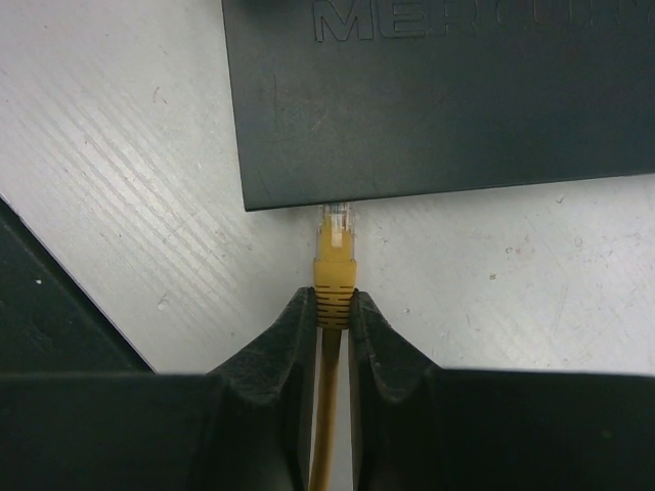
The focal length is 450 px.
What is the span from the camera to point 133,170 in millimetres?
144

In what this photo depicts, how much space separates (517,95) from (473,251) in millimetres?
54

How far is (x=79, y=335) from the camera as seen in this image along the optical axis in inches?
5.79

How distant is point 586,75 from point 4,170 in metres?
0.180

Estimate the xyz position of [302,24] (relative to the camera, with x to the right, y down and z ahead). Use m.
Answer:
(-0.007, -0.060, 0.120)

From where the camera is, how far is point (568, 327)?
0.160 m

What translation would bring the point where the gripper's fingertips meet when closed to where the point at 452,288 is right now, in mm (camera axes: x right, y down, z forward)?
(42, -3, 6)

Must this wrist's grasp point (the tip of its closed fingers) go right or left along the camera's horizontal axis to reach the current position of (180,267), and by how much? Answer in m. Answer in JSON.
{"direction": "left", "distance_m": 0.050}

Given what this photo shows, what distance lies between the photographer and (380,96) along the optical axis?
0.405ft

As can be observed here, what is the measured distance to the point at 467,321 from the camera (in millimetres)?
157

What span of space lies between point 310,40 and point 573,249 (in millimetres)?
116

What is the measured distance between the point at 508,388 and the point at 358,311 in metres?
0.087

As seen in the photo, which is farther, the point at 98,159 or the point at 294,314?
the point at 98,159

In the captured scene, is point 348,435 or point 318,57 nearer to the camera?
point 318,57

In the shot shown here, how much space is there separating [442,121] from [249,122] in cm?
5.4

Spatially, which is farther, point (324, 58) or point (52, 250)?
point (52, 250)

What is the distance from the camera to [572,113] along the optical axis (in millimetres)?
128

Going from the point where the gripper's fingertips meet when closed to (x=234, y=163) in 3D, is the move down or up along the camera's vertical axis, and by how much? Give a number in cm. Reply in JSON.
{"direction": "up", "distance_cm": 4.5}

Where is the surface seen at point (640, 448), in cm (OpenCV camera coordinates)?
(2.2, 1.4, 3.0)

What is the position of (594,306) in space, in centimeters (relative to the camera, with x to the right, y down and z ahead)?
(9.9, 2.3, 16.1)

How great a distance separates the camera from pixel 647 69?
12.9cm

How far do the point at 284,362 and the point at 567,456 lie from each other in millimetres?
61

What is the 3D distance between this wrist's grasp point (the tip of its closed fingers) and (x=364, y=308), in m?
0.029

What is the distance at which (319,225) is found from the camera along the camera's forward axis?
0.139m

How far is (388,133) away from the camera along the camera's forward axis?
0.408 feet
